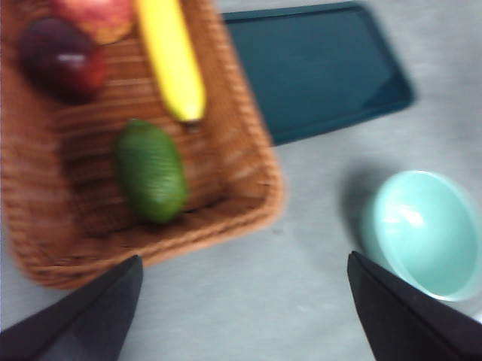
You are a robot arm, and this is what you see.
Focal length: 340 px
[request] What's the overall length of the avocado? [cm]
[reply] approx. 8.4 cm
[request] If you measured from the camera, would the dark flat tray or the brown wicker basket be closer?
[reply] the brown wicker basket
[request] Teleop here, how wide is the avocado so I can set the jaws? [cm]
[reply] approx. 5.1 cm
[request] Which is the closer of the two, the dark red-purple fruit or the banana?
[reply] the dark red-purple fruit
[request] Need depth of the avocado from the camera. [cm]
[reply] approx. 25.9 cm
